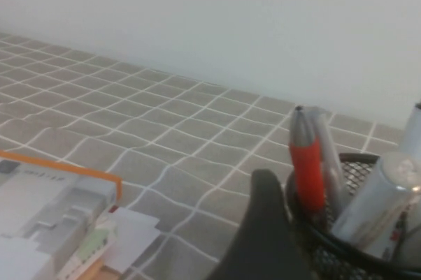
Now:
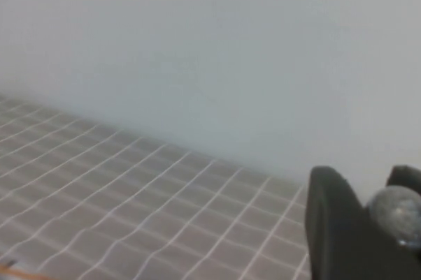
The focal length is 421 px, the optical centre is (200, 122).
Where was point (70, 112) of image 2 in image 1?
[42, 40]
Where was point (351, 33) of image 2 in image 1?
out of view
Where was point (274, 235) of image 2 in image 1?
[268, 140]
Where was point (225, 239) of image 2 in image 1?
[213, 142]
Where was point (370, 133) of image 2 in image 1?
[376, 33]
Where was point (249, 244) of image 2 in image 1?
[240, 146]
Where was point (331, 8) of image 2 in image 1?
out of view
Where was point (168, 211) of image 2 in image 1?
[149, 119]
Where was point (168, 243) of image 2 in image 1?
[150, 143]
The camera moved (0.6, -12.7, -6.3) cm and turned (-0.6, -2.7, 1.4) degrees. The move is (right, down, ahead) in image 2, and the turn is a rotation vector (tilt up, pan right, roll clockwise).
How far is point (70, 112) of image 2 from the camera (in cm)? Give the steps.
Match in image 1: (42, 40)
Lens distortion: small
With the camera's turn undone = (42, 40) rotated by (0.6, 2.7, -1.4) degrees = (62, 40)
Parallax in y = 40 - 112 = -72 px
Pixels from centre = 40 - 122 = -82 px
Depth = (focal length · move down - pixels from centre · move ahead) / parallax = (421 · (-12.7) - (-82) · (-6.3)) / (-72) = (-5346.7 - 516.6) / (-72) = -5863.3 / (-72) = 81.4 cm
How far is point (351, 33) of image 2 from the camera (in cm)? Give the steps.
Match in image 1: out of view, so can't triangulate
Depth ≈ 50.7 cm
